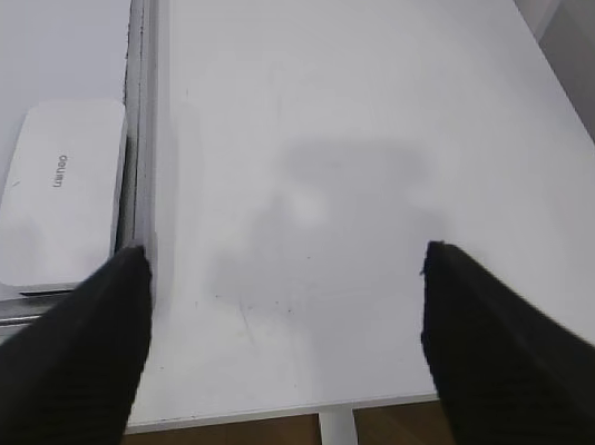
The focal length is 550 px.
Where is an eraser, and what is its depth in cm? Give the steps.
Location: (58, 196)
Edges: (5, 188), (118, 203)
Apparent size = √((118 − 5)² + (203 − 188)²) = 114 px
Actual size ≈ 6.4 cm
Distance from the camera = focal length × actual size / apparent size = 550 × 6.4 / 114 = 30.9 cm
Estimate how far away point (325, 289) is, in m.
0.33
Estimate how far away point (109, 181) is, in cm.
31.6
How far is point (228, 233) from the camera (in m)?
0.35
